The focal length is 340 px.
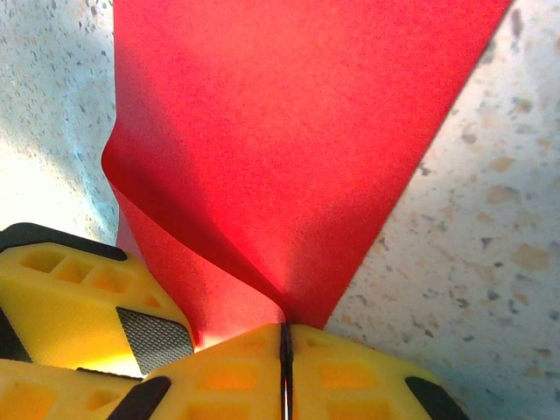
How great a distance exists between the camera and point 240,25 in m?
0.070

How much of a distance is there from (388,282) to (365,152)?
0.026 metres

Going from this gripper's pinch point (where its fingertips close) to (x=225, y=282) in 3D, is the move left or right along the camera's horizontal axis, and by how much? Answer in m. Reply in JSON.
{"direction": "left", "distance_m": 0.018}

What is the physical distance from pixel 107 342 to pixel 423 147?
10.7cm

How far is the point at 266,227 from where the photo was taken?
0.085 metres

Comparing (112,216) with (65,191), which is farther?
(65,191)

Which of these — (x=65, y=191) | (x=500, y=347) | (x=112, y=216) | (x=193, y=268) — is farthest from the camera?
(x=65, y=191)

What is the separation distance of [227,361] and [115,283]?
0.063m

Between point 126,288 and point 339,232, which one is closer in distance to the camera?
point 339,232

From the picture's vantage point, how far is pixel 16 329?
0.350 feet

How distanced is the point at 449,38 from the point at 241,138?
47mm

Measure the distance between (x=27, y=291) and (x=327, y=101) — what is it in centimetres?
10.1

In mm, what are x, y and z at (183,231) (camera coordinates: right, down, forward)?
(-31, 6, 107)

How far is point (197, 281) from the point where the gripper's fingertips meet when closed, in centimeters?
3.3

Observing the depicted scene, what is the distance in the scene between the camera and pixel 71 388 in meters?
0.076

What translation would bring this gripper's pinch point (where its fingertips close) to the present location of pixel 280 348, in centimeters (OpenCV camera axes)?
(-0.2, -0.5, -1.8)

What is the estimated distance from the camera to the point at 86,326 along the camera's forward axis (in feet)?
0.342

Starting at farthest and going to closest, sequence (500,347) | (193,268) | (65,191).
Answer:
(65,191)
(193,268)
(500,347)

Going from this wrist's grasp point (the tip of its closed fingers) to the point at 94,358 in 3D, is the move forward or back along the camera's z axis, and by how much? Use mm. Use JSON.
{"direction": "forward", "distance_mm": 18}

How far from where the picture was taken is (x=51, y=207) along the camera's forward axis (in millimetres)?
210

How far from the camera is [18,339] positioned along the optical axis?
10.9 cm

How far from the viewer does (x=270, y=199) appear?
8.0 centimetres

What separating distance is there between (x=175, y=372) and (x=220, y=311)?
1.57 inches

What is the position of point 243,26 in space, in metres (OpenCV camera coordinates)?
(-0.008, -0.038, 0.069)

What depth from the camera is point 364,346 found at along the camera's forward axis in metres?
0.078

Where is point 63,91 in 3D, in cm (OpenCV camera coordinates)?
(-8.9, -5.0, 13.8)

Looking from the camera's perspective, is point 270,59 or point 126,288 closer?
point 270,59
